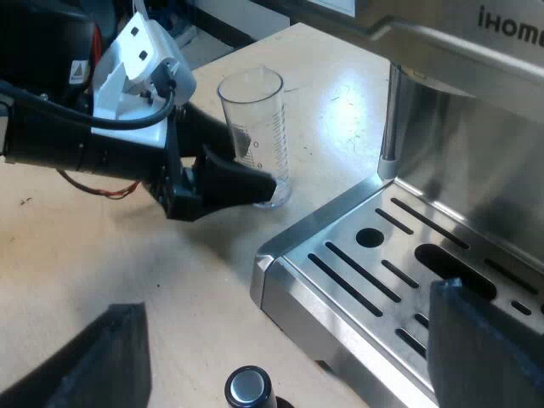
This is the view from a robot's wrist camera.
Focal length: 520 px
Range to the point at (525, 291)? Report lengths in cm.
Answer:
about 31.2 centimeters
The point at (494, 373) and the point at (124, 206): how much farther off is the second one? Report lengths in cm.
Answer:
about 40.8 centimeters
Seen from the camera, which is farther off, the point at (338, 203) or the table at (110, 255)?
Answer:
the table at (110, 255)
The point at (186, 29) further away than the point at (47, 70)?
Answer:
yes
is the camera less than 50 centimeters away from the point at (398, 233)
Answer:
yes
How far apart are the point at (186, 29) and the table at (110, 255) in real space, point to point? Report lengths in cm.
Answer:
about 234.1 centimeters
